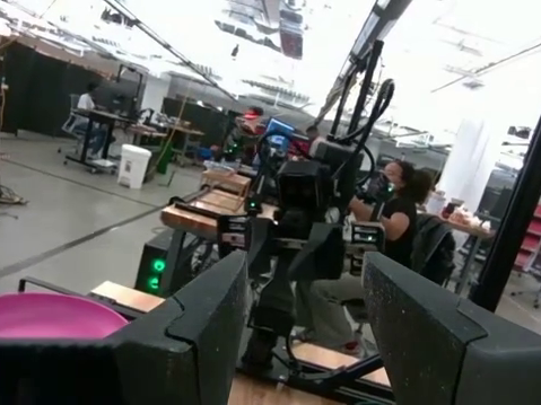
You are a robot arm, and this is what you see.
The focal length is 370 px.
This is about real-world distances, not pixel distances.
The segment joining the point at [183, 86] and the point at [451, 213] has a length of 4.1 m.
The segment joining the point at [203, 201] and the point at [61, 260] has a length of 1.5 m.
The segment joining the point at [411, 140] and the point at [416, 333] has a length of 5.4 m.
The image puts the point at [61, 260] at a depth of 2.8 m.
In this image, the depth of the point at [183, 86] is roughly 5.6 m.
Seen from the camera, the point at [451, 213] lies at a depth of 4.2 m.
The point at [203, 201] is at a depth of 2.1 m.
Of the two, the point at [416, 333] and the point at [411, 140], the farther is the point at [411, 140].
